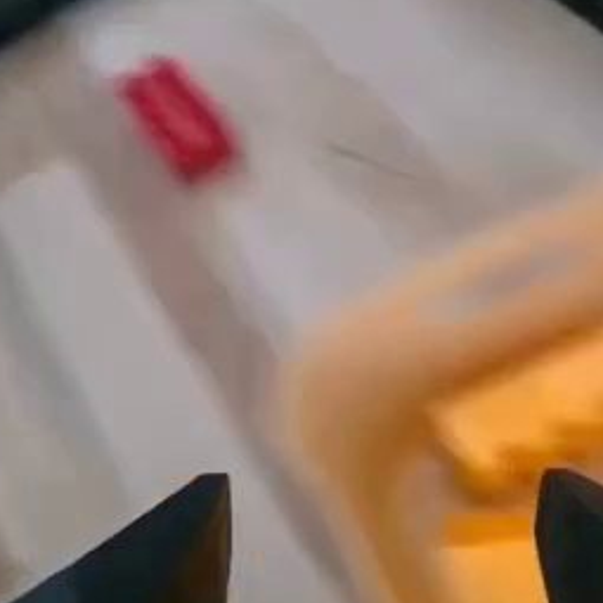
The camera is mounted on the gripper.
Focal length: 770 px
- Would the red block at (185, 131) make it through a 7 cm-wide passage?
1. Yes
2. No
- 1.
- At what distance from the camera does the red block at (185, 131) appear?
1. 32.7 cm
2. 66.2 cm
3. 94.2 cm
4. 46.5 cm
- 1.
